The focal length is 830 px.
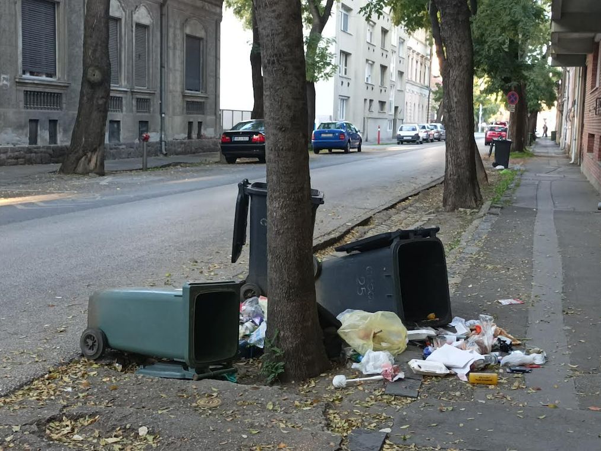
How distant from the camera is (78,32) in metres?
25.7

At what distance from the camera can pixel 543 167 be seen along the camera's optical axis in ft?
96.2

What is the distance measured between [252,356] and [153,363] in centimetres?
72

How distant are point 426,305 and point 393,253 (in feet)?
2.73

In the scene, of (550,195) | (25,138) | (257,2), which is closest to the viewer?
(257,2)

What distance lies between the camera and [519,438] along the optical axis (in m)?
4.40

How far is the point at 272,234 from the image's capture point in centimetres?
541

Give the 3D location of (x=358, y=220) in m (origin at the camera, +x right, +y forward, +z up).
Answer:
(0.95, 13.46, 0.08)

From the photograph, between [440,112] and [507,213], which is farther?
[440,112]

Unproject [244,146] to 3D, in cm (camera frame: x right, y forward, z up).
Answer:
(-182, 2705, 256)

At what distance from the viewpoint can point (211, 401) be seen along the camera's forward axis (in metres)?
4.82

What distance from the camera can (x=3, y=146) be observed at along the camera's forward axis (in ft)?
74.2

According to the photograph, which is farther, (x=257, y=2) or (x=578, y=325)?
(x=578, y=325)

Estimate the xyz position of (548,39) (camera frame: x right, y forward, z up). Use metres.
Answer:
(9.26, 30.75, 6.94)

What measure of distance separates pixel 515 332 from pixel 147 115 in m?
24.8

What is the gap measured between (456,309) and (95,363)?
3.35m

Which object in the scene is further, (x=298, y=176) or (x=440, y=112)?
(x=440, y=112)

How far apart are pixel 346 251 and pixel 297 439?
2531 mm

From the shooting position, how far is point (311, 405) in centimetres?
488

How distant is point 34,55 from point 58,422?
21.4 metres

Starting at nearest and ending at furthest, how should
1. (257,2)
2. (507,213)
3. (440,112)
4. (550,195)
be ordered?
(257,2)
(507,213)
(550,195)
(440,112)

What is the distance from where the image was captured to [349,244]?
6546 millimetres

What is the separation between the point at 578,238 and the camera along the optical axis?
38.9 feet
